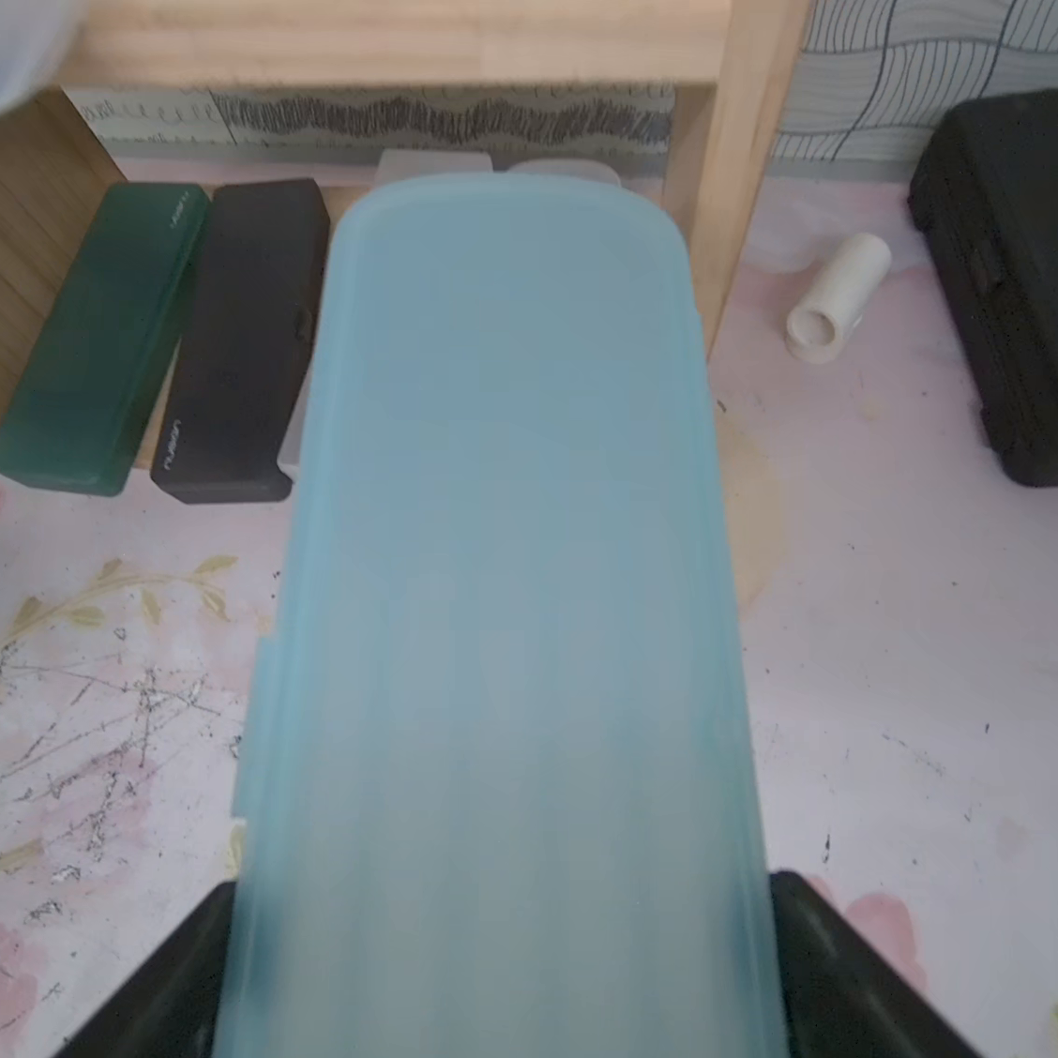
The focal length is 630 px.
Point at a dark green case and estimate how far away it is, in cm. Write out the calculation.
Position in the image: (87, 392)
Opposite edges: (47, 489), (169, 184)
Size in pixels = √((169 − 47)² + (489 − 184)²) = 328 px
Physical size ≈ 19.7 cm
Depth = focal length × physical size / size in pixels = 630 × 19.7 / 328 = 37.8 cm
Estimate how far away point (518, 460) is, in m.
0.116
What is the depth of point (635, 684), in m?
0.100
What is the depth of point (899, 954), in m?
0.301
